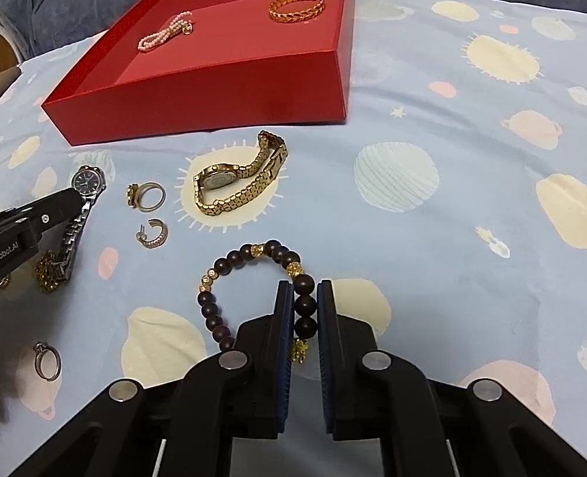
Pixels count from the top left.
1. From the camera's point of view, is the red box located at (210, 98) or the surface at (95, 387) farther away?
red box located at (210, 98)
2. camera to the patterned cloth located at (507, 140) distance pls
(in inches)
7.1
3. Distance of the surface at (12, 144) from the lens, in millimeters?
303
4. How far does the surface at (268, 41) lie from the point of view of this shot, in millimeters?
282
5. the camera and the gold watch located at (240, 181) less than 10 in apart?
Yes.
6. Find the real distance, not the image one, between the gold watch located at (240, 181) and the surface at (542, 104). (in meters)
0.209
